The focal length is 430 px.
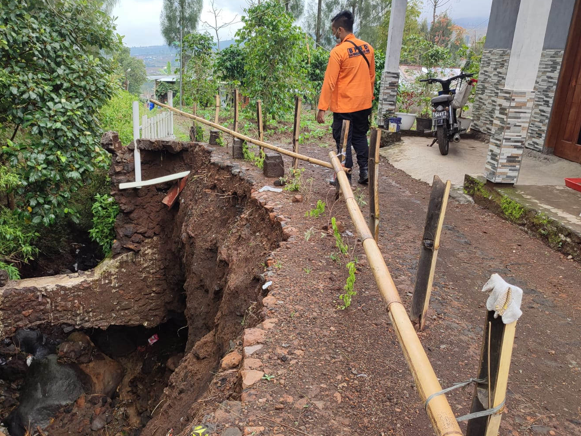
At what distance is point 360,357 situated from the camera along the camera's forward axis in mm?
2787

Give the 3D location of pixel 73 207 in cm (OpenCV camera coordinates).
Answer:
(-420, -21, 827)

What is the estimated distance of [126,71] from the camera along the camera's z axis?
91.6 ft

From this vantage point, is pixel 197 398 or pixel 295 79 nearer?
pixel 197 398

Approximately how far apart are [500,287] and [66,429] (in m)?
7.47

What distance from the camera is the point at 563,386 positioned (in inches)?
102

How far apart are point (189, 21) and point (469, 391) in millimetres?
28637

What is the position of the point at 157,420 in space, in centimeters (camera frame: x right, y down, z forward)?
(-150, 228, 486)

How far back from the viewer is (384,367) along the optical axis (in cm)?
268

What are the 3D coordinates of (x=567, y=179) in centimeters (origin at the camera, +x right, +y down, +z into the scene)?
(352, -49, 551)

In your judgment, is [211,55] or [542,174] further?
[211,55]

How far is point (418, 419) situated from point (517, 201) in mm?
3569

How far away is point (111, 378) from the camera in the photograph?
26.1ft

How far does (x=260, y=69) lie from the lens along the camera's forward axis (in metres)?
10.5

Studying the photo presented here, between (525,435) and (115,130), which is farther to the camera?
(115,130)

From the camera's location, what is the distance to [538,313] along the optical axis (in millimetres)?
3375

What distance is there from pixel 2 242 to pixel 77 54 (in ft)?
11.0

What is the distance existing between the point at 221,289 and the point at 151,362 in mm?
3803

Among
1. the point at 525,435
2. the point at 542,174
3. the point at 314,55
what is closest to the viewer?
the point at 525,435

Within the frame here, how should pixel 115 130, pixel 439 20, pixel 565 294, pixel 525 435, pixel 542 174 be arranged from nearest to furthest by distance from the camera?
pixel 525 435 < pixel 565 294 < pixel 542 174 < pixel 115 130 < pixel 439 20

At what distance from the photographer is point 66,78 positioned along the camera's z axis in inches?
274

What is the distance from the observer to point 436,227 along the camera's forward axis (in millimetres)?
2806

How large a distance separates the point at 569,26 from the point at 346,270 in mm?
5904
